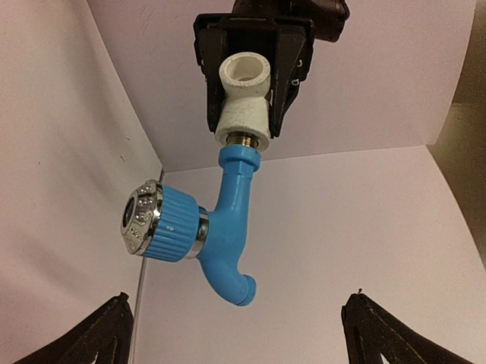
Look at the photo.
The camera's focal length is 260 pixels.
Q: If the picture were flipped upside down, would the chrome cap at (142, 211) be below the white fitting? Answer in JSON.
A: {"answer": "no"}
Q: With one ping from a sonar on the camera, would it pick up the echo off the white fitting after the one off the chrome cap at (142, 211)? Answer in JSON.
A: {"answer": "yes"}
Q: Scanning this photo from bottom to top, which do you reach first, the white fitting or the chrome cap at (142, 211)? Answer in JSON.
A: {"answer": "the chrome cap"}
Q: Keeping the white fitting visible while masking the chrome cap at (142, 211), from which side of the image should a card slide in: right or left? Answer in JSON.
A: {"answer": "left"}
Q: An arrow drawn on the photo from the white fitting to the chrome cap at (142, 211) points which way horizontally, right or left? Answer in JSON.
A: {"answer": "left"}
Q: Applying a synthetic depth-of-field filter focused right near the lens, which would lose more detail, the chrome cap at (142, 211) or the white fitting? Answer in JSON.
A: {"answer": "the white fitting"}
